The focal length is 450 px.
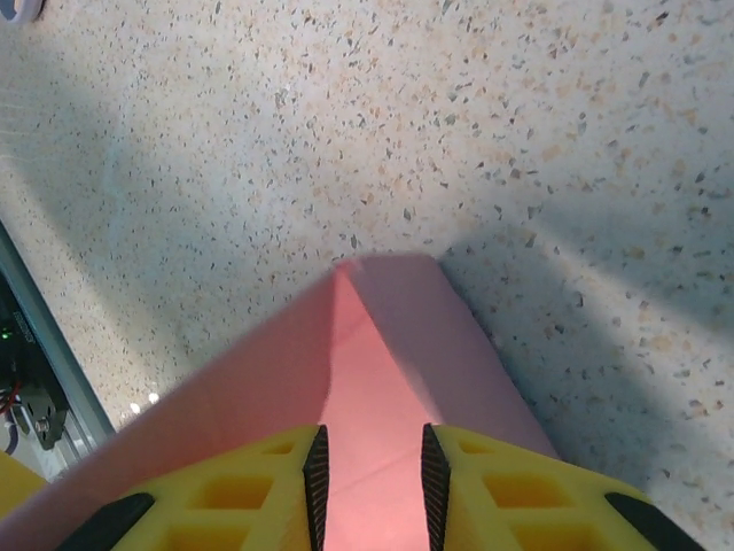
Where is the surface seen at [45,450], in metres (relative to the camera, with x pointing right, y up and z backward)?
(-0.309, -0.163, -0.424)

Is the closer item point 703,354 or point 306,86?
point 703,354

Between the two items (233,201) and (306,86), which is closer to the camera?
(306,86)

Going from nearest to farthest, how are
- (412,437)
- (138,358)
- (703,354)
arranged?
(703,354) < (412,437) < (138,358)

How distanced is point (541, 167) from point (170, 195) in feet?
0.671

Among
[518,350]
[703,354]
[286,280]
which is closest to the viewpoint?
[703,354]

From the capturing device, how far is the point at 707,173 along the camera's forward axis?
4.27 inches

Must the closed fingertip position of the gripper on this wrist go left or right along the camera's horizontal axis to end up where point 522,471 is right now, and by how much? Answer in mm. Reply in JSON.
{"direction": "right", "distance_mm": 23}

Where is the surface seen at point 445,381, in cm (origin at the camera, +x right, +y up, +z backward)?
(1.9, -2.6, -11.3)

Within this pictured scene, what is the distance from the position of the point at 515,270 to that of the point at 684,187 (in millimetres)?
48

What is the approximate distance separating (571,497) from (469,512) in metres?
0.015

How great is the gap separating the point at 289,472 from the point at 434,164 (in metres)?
0.114

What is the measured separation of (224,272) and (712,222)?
0.657ft

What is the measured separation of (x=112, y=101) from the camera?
0.283 m

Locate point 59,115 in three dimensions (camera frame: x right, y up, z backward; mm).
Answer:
(-234, 124, -335)

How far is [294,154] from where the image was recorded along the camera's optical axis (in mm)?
192

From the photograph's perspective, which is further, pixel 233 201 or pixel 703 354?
pixel 233 201

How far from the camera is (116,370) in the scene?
1.059 feet

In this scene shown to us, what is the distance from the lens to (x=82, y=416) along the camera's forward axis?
37.3 centimetres

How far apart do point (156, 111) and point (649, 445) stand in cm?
27.6

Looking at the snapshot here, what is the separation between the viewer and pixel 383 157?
0.165 m

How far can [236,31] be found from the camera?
20.6 centimetres

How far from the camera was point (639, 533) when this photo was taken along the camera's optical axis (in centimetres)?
5.3

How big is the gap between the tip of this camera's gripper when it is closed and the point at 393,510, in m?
0.104

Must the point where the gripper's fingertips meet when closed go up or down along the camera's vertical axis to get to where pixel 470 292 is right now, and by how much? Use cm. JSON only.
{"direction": "up", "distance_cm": 3.1}

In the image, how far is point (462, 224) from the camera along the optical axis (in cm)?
14.9

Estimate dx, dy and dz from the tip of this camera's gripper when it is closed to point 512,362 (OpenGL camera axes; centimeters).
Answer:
(4.5, 0.8, -5.1)
